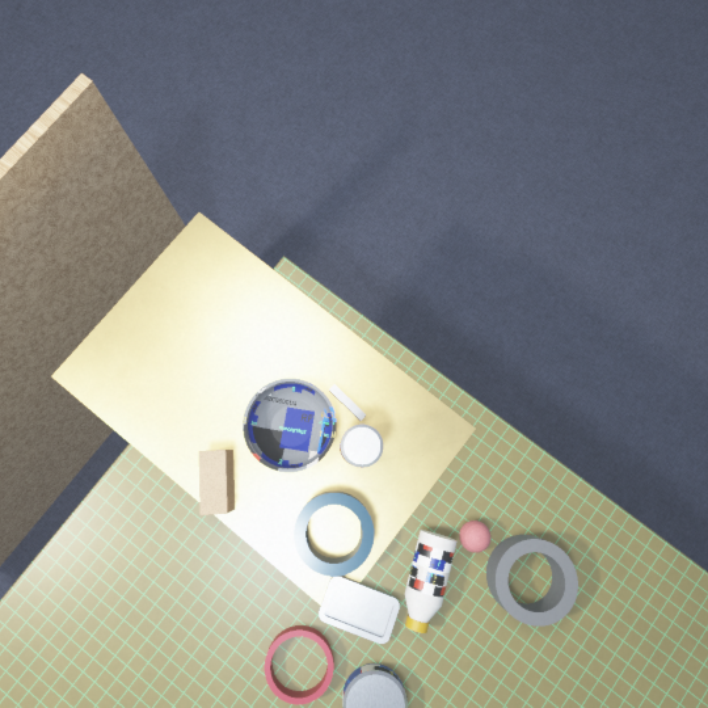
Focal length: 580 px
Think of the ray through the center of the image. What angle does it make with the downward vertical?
10 degrees
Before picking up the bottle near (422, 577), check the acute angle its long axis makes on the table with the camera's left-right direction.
74 degrees
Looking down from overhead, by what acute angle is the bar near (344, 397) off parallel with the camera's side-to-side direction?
44 degrees
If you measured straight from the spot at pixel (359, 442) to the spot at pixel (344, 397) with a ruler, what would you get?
134 mm
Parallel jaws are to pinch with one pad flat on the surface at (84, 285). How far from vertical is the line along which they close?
90 degrees
